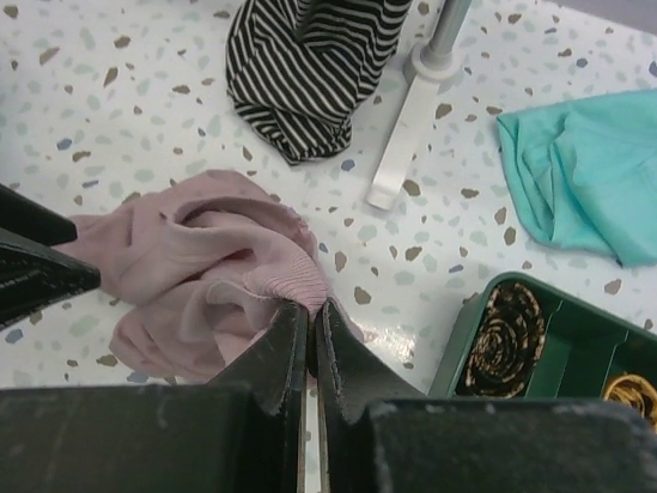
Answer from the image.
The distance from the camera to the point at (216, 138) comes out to 19.2 inches.
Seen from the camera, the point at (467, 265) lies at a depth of 18.7 inches.
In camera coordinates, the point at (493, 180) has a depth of 19.8 inches.
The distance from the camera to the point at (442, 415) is 1.3 inches.
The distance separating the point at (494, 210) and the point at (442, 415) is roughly 19.4 inches.
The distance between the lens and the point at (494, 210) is 19.5 inches.
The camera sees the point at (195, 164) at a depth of 18.9 inches.
